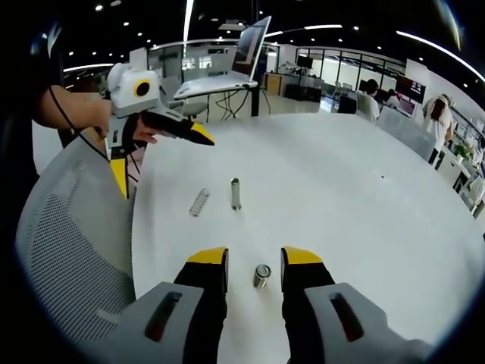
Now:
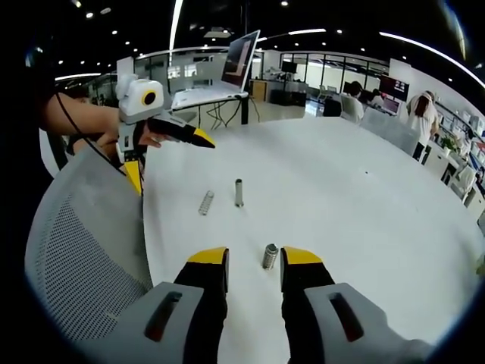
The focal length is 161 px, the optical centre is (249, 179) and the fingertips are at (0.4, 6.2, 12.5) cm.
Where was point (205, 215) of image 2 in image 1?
[196, 216]
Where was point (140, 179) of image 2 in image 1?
[127, 177]
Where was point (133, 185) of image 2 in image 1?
[118, 184]
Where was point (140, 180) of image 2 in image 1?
[127, 178]
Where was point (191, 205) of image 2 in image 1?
[184, 203]
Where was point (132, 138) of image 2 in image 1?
[122, 133]
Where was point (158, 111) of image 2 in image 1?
[152, 104]
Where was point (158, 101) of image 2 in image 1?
[152, 93]
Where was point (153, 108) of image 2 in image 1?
[147, 99]
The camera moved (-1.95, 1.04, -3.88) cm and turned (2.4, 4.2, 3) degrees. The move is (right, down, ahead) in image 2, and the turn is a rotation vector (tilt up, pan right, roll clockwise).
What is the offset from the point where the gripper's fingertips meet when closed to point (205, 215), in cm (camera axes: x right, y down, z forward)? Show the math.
In image 1: (196, 216)
Lens distortion: small
With the camera's turn undone = (196, 216) rotated by (-2.4, -4.2, -3) degrees = (184, 227)
Disparity in x = 184 − 205 = -21 px
Pixels from centre = 184 − 249 = -65 px
Depth = (focal length × move right − pixels from centre × move ahead) / disparity = (161 × (-1.95) − (-65) × (-3.88)) / (-21) = (-313.95 − 252.2) / (-21) = -566.15 / (-21) = 27.0 cm
Right of the camera ≈ -7.7 cm
Down from the camera ≈ 6.2 cm
Offset = (right, down, depth) − fingertips = (-7.7, 6.2, 27.0) − (0.4, 6.2, 12.5) = (-8.1, 0.0, 14.5) cm
Between the fingers? no
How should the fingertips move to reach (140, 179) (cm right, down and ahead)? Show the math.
In image 1: (127, 177)
Lens distortion: too large to triangulate
Depth ≈ 17.4 cm
Right of the camera ≈ -14.1 cm
Down from the camera ≈ -0.1 cm
Offset = (right, down, depth) − fingertips = (-14.1, -0.1, 17.4) − (0.4, 6.2, 12.5) = (-14.5, -6.3, 4.9) cm
Between the fingers? no
